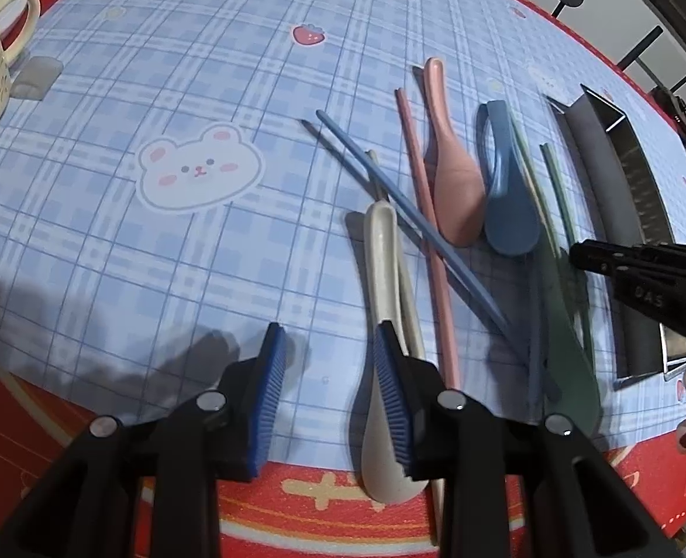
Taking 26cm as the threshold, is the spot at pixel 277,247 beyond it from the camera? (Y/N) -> N.
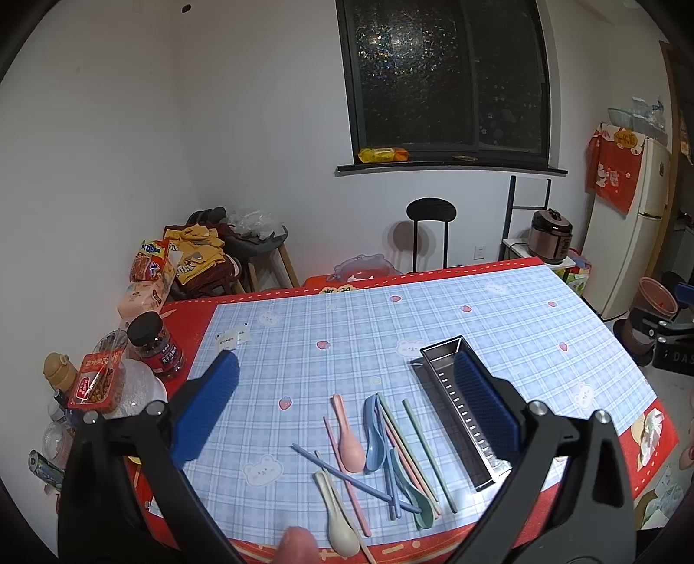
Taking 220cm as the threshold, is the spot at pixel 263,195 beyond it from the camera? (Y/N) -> N.
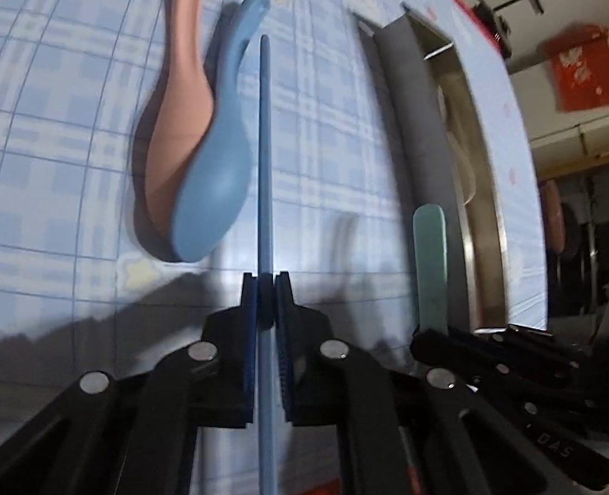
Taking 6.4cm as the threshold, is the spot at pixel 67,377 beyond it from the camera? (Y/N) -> Y.
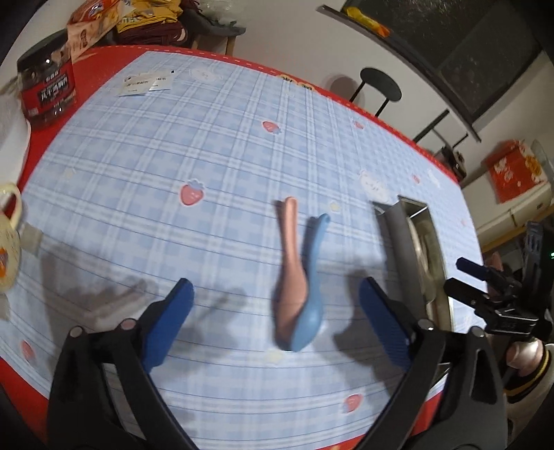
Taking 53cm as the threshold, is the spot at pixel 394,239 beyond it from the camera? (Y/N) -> N.
